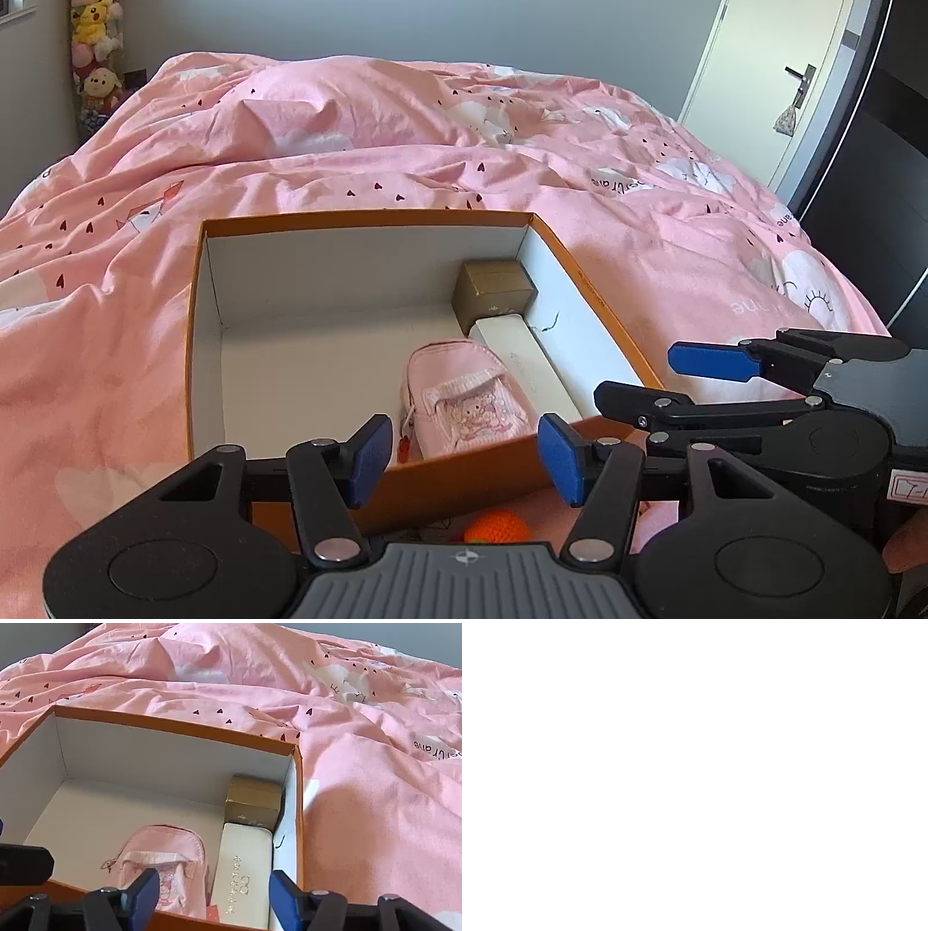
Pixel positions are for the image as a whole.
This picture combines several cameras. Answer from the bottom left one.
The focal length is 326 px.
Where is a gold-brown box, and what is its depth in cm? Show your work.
Position in the image: (253, 798)
Opposite edges: (226, 797), (281, 808)
Apparent span = sqrt((281 - 226)^2 + (808 - 797)^2) = 56 px
True span ≈ 6.0 cm
Depth = focal length * true span / apparent span = 326 * 6.0 / 56 = 34.9 cm
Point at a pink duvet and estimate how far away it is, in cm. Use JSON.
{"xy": [415, 810], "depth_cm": 30.9}
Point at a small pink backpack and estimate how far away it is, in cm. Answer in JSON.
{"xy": [161, 854], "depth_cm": 28.2}
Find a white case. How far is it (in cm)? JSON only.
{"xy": [243, 871], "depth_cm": 32.2}
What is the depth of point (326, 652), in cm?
74.0
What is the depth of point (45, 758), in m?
0.363
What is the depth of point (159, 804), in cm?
41.2
